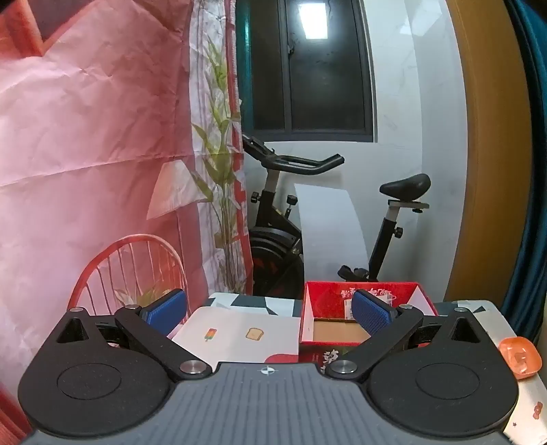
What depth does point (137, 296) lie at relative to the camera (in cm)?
47.5

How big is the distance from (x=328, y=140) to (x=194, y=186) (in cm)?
95.0

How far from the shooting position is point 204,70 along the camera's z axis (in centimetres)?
66.8

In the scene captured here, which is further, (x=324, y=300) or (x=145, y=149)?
(x=324, y=300)

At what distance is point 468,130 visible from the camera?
661mm

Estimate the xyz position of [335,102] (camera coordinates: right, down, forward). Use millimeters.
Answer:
(400, -766, 1362)

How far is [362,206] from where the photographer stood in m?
1.36

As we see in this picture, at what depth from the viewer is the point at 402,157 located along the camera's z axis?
4.050ft

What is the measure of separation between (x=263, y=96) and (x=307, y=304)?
1367 millimetres

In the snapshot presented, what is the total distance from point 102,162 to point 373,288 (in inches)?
25.98

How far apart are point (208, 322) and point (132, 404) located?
685 mm

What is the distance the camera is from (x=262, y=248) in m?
1.25

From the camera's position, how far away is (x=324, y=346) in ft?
1.38

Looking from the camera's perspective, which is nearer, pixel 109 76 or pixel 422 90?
pixel 109 76

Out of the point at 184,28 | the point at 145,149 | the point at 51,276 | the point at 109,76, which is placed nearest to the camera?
the point at 51,276

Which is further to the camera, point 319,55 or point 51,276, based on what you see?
point 319,55

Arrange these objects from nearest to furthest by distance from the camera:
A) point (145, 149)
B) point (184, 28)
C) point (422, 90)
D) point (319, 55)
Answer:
point (145, 149), point (184, 28), point (422, 90), point (319, 55)

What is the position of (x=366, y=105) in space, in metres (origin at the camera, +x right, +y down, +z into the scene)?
(0.577, -0.738, 1.302)

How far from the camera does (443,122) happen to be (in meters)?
0.87

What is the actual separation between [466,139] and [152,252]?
3.505 feet

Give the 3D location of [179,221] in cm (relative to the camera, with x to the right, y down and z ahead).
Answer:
(-22.8, -2.2, 63.2)

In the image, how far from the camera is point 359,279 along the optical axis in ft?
3.25

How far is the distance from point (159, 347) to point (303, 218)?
109.1 centimetres
